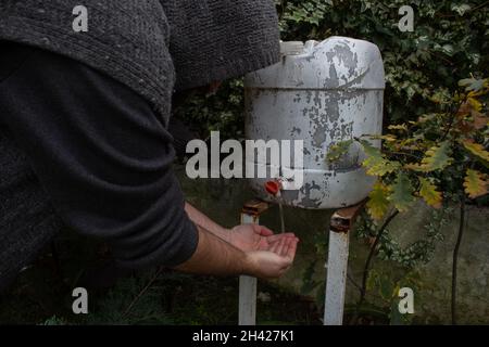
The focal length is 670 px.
the white plastic water barrel span across = 0.32 m
